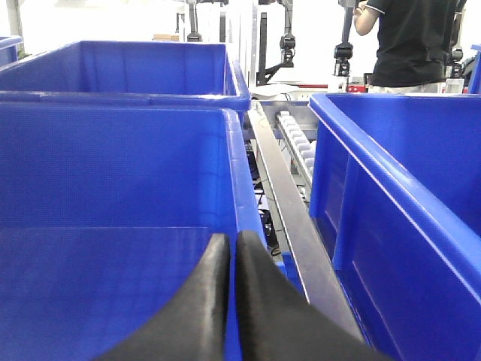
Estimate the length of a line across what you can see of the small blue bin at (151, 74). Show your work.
Real size ≈ 32.2 cm
Edges: (18, 63), (245, 83)
Size in the image = √((245 − 18)² + (83 − 63)²) = 228 px
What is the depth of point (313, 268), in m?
0.38
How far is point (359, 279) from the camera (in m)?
0.36
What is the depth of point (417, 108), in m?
0.47
